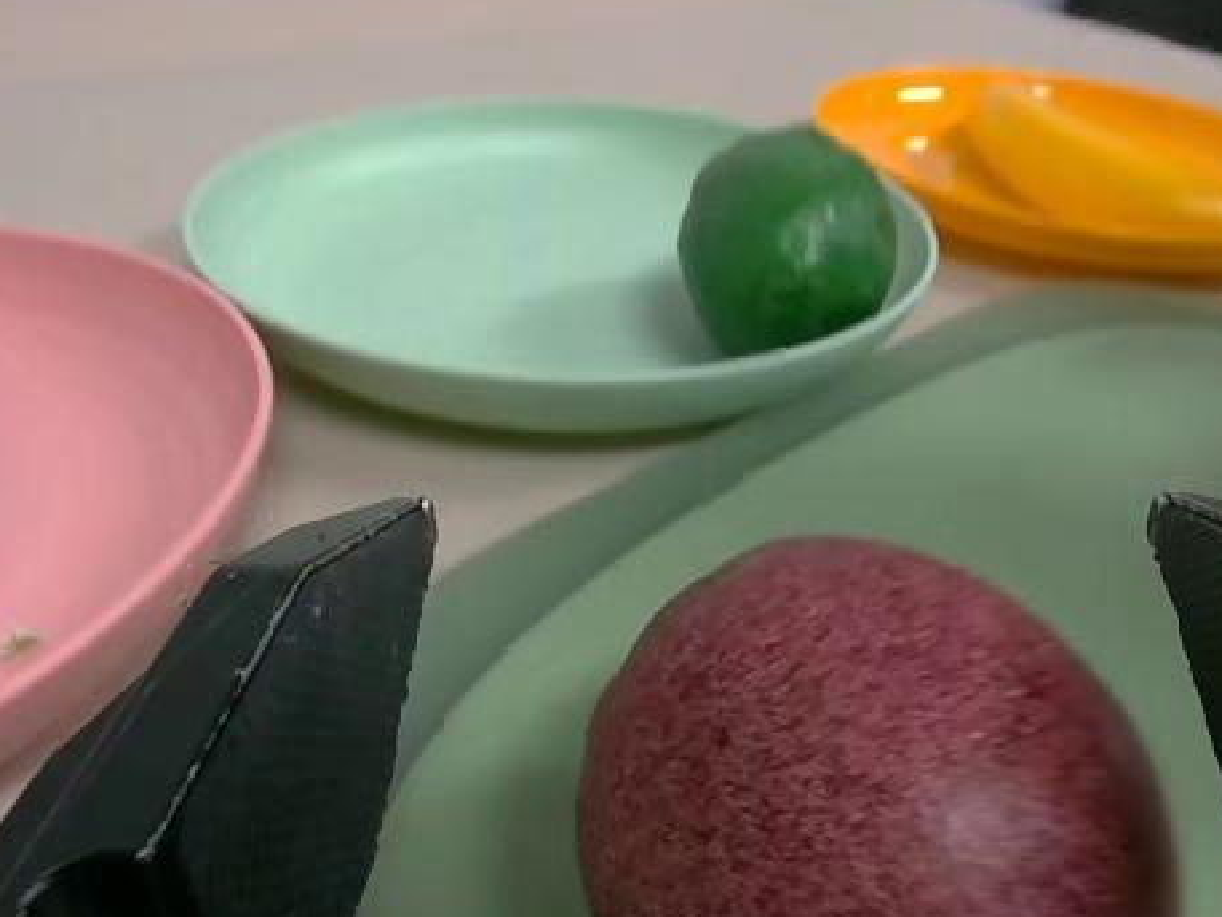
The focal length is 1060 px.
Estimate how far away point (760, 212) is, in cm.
23.8
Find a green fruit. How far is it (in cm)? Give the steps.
Position in the image: (787, 241)
Opposite edges: (679, 258), (892, 216)
Size in the image = √((892 − 679)² + (258 − 216)²) = 217 px
Physical size ≈ 5.1 cm
Depth = focal length × physical size ÷ size in the image = 1060 × 5.1 ÷ 217 = 24.9 cm
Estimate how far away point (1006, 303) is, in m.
0.311
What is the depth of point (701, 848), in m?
0.096
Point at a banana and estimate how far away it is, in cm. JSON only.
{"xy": [1078, 169], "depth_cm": 35.4}
